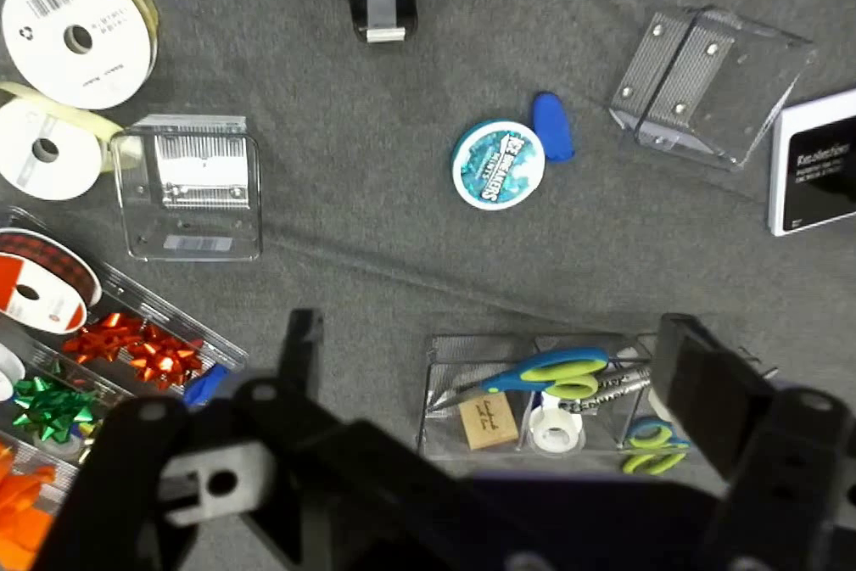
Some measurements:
**How far apart are the spool at (78,13) and the round mint tin at (497,166) in real space, point to point? A rough figure will do.**
33 centimeters

**From this photo, how wide is the round mint tin at (497,166)? A rough figure will do.**
8 centimeters

**Find the depth of the spool at (78,13). A rough figure will do.**
43 centimeters

**What distance is the round mint tin at (497,166) from the camera at? A rough figure will do.**
52 centimeters

